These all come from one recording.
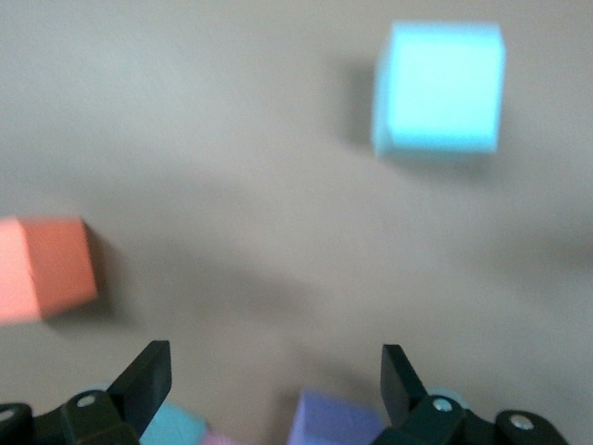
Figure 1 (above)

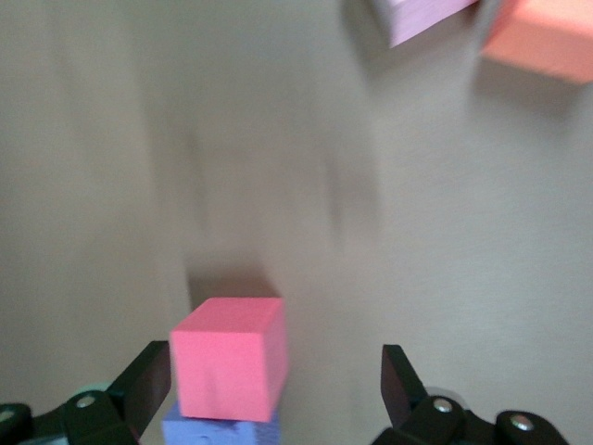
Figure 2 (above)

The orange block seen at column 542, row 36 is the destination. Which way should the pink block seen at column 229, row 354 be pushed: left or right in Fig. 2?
Right

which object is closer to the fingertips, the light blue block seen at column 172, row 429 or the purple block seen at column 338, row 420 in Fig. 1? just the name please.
The purple block

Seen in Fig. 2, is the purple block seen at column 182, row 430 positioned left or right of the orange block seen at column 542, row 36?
Left

